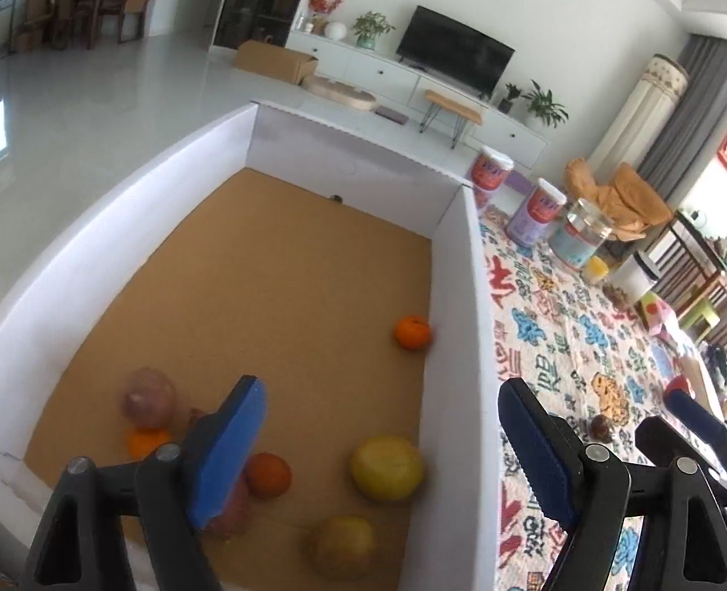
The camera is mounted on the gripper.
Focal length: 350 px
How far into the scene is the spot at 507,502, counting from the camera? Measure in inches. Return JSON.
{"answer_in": 10.2}
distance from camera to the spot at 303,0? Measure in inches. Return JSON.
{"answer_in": 82.5}
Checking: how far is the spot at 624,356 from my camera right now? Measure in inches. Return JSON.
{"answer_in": 19.1}
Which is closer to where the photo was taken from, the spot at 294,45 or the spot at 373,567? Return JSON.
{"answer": "spot at 373,567"}
